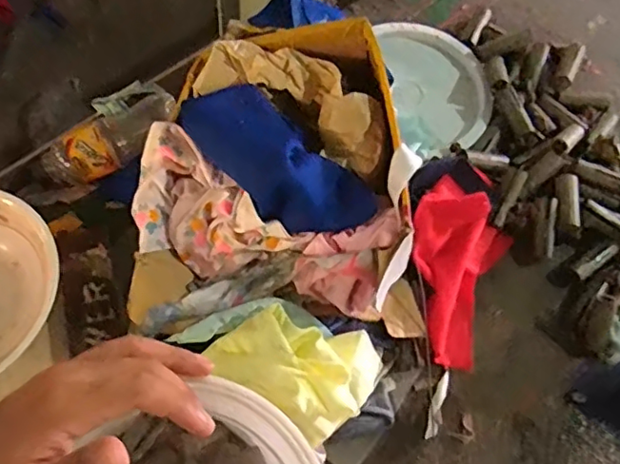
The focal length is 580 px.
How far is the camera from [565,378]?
57.7 cm

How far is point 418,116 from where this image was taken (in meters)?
0.677

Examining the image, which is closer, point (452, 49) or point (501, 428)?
point (501, 428)

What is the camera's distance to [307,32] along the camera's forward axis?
531 mm

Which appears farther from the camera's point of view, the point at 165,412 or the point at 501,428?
the point at 501,428

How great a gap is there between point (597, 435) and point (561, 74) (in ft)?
1.316

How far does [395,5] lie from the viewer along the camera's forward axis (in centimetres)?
76.2

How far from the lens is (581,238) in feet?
2.087

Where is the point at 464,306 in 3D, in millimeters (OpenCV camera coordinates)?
(156, 76, 597)

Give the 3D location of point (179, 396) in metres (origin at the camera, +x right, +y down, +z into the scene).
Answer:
(-0.074, 0.093, 0.322)

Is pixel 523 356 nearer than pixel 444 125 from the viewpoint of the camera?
Yes

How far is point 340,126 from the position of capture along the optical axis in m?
0.513

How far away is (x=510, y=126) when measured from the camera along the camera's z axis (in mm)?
662

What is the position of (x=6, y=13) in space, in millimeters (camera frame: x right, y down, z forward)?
(-973, -701, 1787)

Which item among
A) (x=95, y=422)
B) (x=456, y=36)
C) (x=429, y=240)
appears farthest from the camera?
(x=456, y=36)

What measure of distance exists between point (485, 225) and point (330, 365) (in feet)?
0.780

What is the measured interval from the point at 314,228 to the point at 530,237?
0.843 feet

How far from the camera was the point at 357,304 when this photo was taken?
0.544m

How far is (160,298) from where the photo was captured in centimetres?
52.8

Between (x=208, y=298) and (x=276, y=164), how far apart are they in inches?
5.49

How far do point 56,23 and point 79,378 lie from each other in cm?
186.5

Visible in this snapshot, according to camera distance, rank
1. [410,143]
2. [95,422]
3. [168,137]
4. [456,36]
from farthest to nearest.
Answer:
[456,36] > [410,143] > [168,137] > [95,422]

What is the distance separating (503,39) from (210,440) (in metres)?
0.558
